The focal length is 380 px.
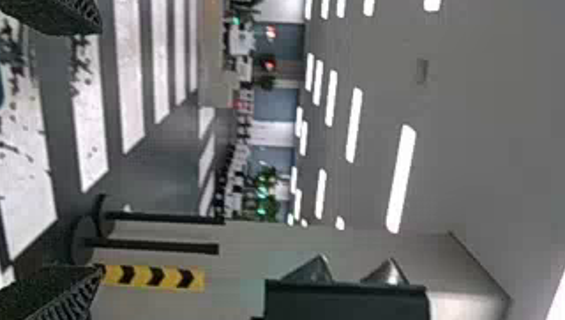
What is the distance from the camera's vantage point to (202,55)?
20.485 ft

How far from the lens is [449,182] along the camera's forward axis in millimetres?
3321

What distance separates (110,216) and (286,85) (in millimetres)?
12165

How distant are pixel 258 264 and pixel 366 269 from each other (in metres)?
0.73

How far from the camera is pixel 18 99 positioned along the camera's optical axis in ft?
5.33

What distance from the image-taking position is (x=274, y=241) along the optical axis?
292.8cm

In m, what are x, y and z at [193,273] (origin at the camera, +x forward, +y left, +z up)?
(2.410, 0.571, -0.720)

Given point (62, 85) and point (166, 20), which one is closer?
point (62, 85)

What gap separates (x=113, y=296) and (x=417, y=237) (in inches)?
89.99

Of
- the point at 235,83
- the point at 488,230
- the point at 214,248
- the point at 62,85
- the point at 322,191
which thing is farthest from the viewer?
the point at 322,191

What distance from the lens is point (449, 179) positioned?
3324 millimetres

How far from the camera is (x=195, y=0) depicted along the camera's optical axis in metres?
5.60

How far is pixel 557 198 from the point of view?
216.1 cm

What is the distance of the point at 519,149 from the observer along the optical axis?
2467 millimetres

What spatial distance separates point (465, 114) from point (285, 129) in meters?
12.01

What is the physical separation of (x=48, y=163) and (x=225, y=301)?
4.431 ft

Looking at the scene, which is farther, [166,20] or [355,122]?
[355,122]

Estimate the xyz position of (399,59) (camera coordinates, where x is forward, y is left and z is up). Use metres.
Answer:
(4.611, -1.368, 1.189)

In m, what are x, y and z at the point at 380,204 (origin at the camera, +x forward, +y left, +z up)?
(4.993, -1.223, -0.557)

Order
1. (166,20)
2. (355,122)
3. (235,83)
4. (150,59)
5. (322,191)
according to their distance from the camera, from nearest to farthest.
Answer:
(150,59), (166,20), (355,122), (235,83), (322,191)

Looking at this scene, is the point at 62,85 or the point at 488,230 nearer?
the point at 62,85

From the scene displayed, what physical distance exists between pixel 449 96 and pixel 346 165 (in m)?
3.66

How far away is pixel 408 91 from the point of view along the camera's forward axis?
4.28m
